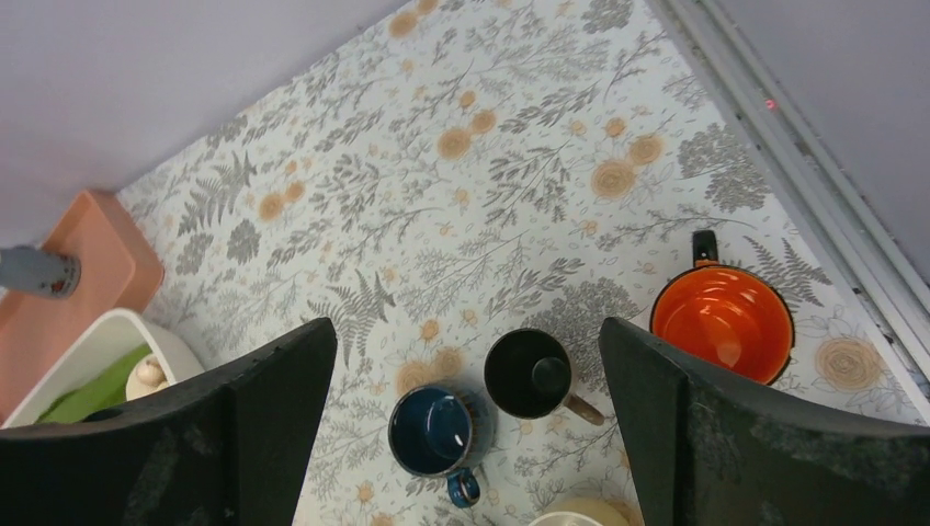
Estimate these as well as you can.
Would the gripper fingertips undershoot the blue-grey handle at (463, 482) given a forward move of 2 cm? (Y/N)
Y
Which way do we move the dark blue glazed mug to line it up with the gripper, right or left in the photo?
right
